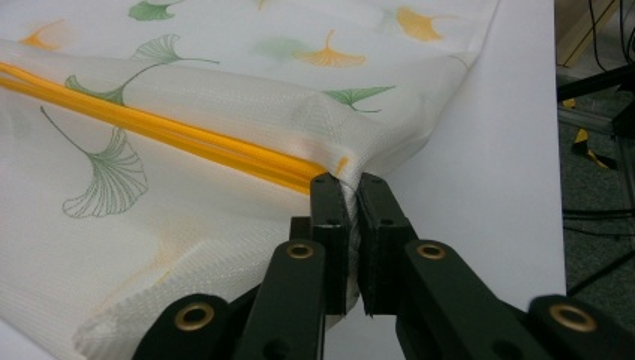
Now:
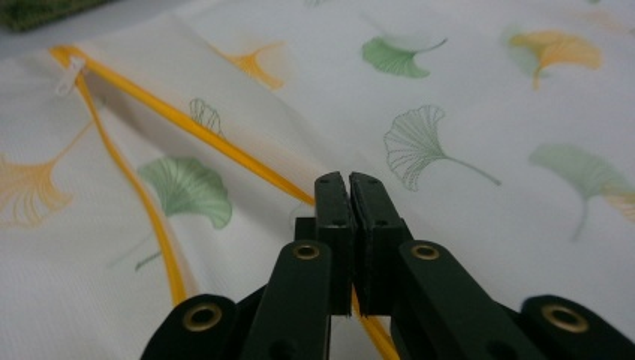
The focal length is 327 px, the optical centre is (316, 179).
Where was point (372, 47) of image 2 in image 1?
[136, 7]
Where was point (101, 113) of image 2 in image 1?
out of view
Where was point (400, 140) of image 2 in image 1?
[152, 57]
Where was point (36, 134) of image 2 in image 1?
out of view
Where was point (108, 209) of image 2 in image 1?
out of view
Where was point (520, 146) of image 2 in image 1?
[237, 40]
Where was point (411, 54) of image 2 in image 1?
[164, 7]
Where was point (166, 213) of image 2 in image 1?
out of view
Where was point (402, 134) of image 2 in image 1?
[153, 53]
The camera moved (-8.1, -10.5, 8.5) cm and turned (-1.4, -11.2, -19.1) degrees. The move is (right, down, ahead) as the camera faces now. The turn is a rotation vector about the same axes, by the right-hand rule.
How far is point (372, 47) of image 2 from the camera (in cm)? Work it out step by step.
In image 1: (136, 7)
Lens distortion: small
Corrected for the turn = (136, 7) rotated by (1.4, 11.2, 19.1) degrees = (271, -28)
Parallax in x = 271 - 372 = -101 px
Pixels from centre = 271 - 316 = -45 px
Depth = (focal length * move right - pixels from centre * move ahead) / parallax = (327 * (-8.1) - (-45) * 8.5) / (-101) = (-2648.7 - (-382.5)) / (-101) = -2266.2 / (-101) = 22.4 cm
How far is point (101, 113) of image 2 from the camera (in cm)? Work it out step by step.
In image 1: out of view, so can't triangulate
Depth: about 17.4 cm
